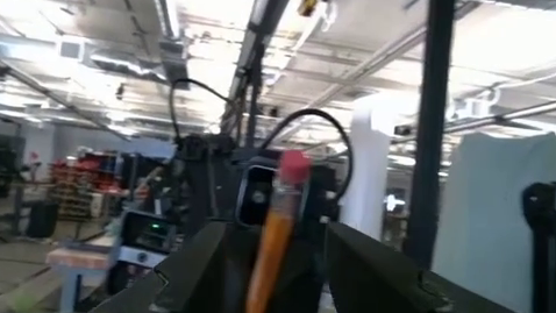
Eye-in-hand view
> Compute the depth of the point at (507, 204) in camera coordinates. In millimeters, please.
2522 mm
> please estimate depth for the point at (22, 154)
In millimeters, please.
5144 mm
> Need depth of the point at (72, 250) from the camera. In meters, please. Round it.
1.52 m
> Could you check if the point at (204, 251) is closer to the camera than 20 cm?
Yes
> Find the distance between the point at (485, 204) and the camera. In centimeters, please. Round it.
260 cm
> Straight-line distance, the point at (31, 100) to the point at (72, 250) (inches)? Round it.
184 in
